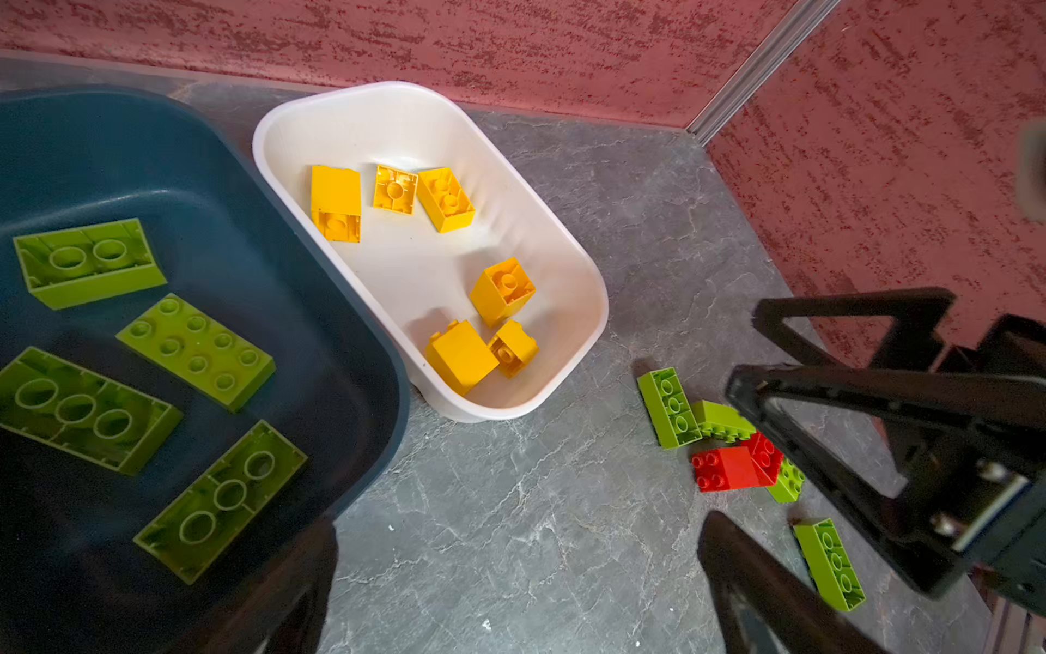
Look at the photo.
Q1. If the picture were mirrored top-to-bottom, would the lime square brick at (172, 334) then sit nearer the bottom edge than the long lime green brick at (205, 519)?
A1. Yes.

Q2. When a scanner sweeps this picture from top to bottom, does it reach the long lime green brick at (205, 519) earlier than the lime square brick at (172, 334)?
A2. No.

